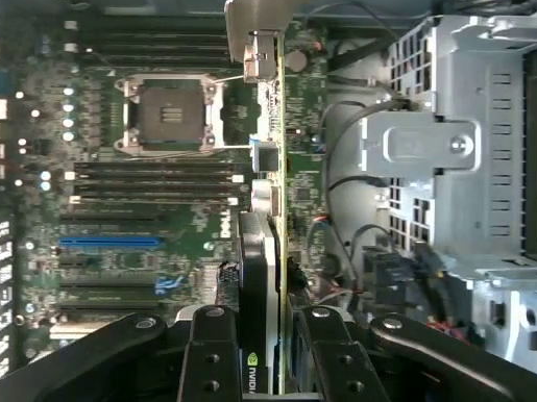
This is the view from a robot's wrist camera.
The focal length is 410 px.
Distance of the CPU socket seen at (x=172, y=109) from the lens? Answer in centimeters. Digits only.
37.7
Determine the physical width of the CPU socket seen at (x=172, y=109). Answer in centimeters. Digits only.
8.7
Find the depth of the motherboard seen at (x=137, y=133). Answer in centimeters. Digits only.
37.5
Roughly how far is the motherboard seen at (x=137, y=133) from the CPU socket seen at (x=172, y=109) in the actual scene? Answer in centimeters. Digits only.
3.9
